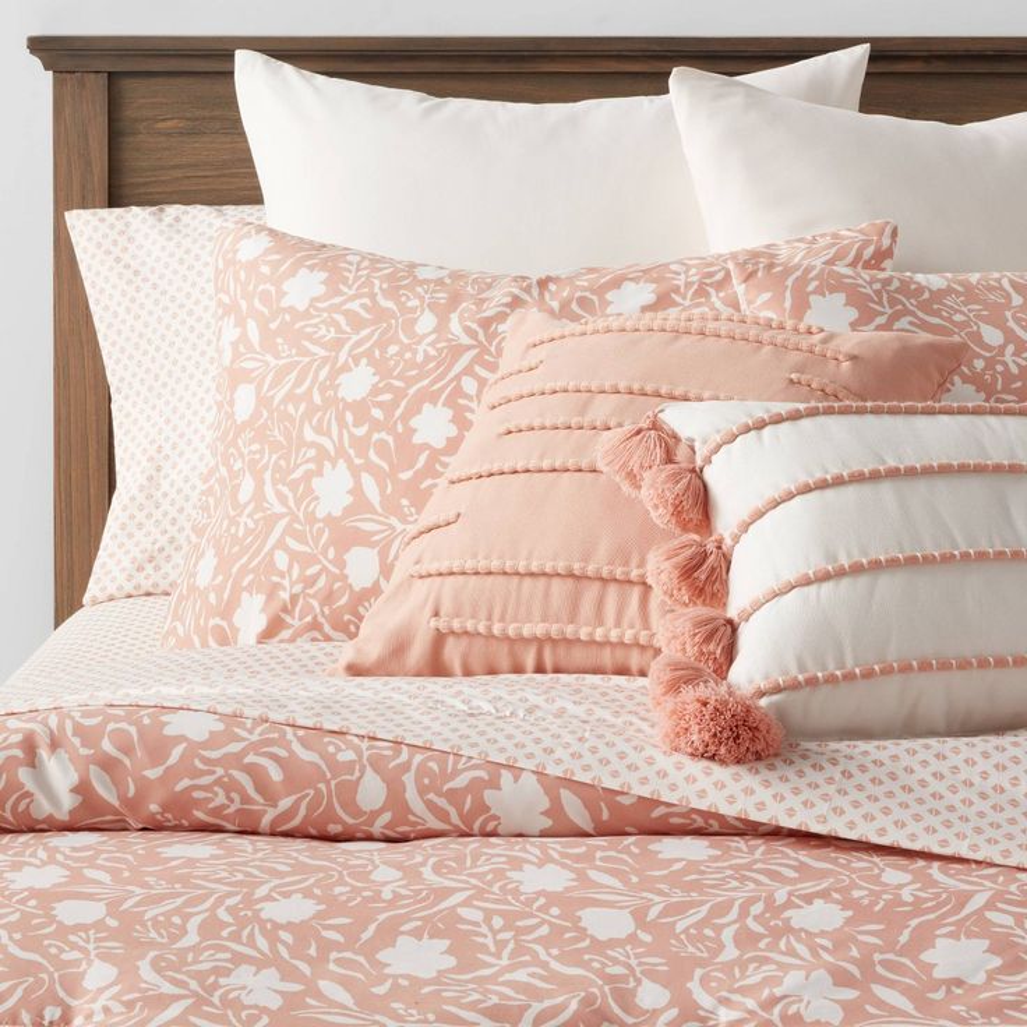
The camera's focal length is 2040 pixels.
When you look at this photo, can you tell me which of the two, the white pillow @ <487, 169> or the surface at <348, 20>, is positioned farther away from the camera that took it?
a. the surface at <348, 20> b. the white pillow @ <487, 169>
a.
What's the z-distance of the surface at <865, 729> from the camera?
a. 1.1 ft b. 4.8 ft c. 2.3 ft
b.
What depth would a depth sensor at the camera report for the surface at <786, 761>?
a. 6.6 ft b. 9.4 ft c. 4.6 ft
c.
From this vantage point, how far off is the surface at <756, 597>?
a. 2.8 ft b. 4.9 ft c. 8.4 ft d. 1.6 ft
b.
